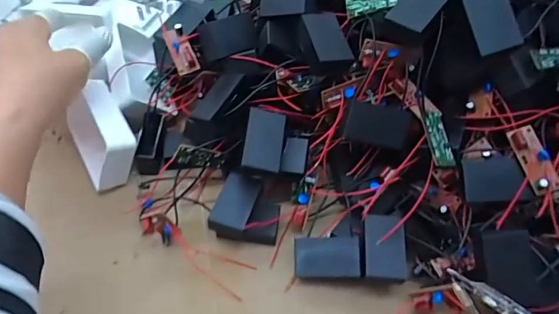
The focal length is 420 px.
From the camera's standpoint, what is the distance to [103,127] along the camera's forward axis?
1.070 ft

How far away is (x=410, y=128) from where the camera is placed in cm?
32.8

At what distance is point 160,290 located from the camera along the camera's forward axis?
1.021 feet

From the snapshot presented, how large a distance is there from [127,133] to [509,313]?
280mm

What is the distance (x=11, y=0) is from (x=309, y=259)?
383mm

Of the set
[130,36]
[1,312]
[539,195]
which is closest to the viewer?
[1,312]

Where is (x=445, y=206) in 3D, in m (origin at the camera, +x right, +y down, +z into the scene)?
(0.125, 0.038, 0.327)

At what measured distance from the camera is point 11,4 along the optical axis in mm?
414

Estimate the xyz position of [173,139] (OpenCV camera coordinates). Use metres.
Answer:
(-0.099, -0.016, 0.392)

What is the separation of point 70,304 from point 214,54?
0.722 feet

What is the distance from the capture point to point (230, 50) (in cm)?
34.7

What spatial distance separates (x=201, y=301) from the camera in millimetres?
308

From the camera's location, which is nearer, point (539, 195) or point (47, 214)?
point (539, 195)

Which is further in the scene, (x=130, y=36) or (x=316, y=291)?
(x=130, y=36)

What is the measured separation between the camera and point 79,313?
29.6cm

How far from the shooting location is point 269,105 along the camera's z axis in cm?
34.8

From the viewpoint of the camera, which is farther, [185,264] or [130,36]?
[130,36]

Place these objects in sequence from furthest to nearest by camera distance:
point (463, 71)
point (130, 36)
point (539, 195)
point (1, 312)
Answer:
point (130, 36)
point (463, 71)
point (539, 195)
point (1, 312)

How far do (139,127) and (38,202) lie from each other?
0.104 m

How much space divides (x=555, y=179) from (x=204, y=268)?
24.9cm

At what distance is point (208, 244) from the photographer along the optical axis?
0.335 metres

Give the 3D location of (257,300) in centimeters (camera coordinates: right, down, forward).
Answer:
(-1.7, 10.8, 31.3)

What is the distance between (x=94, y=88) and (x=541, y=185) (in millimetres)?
337
